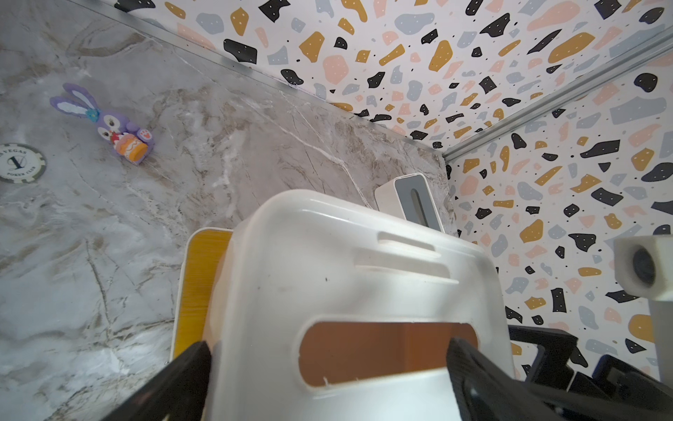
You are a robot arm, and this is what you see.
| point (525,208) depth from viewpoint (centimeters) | 60.7 |
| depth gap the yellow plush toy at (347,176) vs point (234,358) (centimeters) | not in frame |
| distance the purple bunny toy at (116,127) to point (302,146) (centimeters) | 26.4 |
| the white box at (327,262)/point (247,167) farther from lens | point (247,167) |
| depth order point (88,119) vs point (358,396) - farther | point (88,119) |
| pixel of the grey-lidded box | (415,200) |
